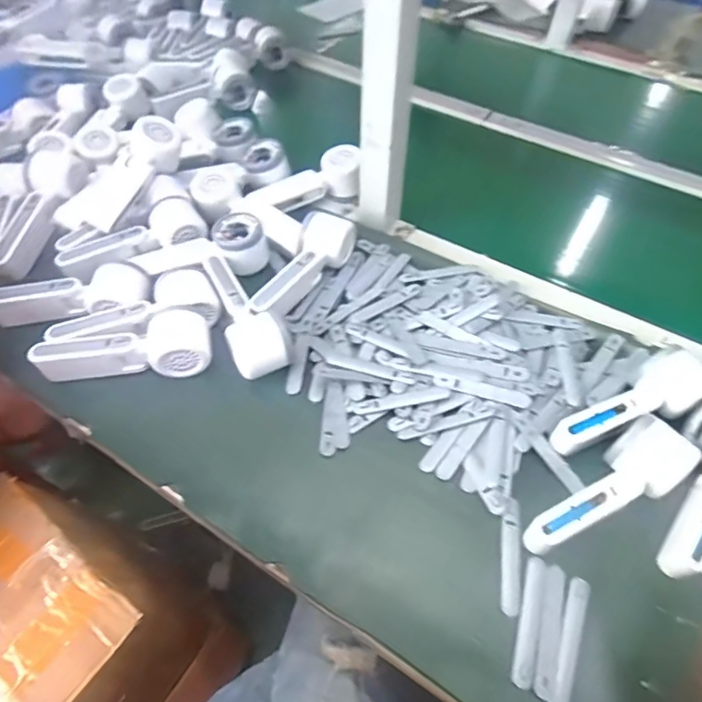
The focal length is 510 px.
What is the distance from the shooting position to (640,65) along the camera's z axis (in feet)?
3.211

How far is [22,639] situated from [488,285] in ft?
2.165

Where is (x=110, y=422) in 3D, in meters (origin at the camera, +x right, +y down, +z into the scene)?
(-0.254, 0.076, 0.537)

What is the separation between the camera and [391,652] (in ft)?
1.280

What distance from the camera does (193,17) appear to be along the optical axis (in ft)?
3.141

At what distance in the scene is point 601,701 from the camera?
0.367m

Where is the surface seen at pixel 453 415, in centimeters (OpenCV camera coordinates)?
(10.0, 6.3, 49.6)

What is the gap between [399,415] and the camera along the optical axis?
0.499 m

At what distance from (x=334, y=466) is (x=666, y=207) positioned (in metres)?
0.735

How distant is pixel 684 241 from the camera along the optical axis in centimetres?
83.8

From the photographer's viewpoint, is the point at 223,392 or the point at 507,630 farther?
the point at 223,392

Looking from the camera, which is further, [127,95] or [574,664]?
[127,95]

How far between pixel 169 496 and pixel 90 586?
25.1cm

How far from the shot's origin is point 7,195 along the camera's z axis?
24.32 inches

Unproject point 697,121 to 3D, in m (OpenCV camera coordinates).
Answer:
(0.650, -0.430, 0.950)

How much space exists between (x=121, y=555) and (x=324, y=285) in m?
0.475

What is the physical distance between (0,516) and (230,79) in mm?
719

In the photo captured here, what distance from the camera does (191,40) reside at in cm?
91.8

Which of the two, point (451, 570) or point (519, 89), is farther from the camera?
point (519, 89)

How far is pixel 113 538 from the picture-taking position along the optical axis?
29.75 inches

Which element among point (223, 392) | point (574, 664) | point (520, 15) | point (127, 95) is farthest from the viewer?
point (520, 15)

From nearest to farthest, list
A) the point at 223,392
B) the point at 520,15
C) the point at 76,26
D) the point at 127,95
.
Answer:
1. the point at 223,392
2. the point at 127,95
3. the point at 76,26
4. the point at 520,15

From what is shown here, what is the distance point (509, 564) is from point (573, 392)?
18.8 centimetres
